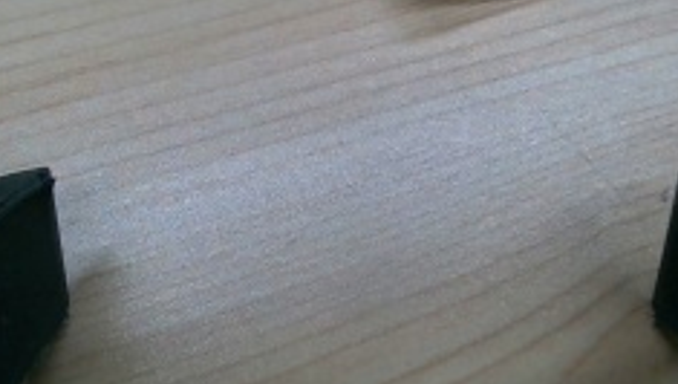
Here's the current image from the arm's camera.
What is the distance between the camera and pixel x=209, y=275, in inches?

3.9 inches

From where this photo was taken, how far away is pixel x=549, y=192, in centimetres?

11.0 centimetres

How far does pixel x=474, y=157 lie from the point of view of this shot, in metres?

0.111 metres

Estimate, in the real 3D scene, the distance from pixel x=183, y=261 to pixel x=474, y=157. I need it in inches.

2.1 inches

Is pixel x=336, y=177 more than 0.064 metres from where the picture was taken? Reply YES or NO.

YES

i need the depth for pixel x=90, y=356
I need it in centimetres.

9.4 centimetres

